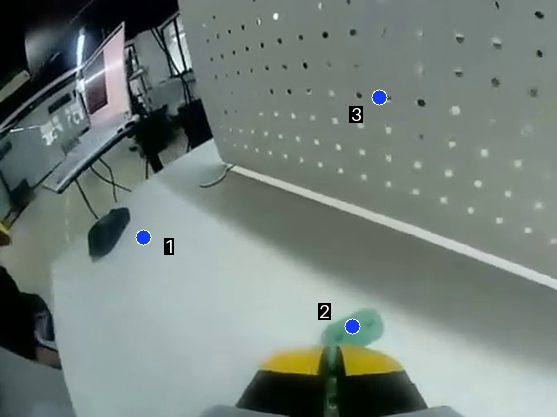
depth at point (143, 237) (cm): 34.8
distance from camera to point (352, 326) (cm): 16.9
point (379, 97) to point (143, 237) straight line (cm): 34.3
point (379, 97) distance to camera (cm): 17.8
